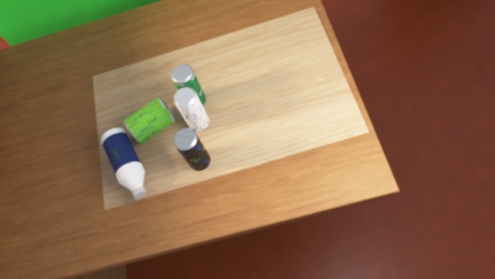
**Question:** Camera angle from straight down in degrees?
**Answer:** ~26°

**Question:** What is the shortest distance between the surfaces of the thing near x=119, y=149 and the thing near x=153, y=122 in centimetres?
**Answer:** ~1.1 centimeters

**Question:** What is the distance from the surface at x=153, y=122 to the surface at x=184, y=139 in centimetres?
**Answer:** ~15.4 centimeters

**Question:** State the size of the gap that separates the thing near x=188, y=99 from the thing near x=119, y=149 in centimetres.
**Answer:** ~14.3 centimeters

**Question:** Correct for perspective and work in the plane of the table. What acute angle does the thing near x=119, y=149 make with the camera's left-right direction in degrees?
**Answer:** ~60°

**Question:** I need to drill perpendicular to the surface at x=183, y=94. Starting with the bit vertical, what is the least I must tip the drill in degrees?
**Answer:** ~0°

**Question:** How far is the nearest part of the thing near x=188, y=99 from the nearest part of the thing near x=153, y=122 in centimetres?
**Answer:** ~2.6 centimeters

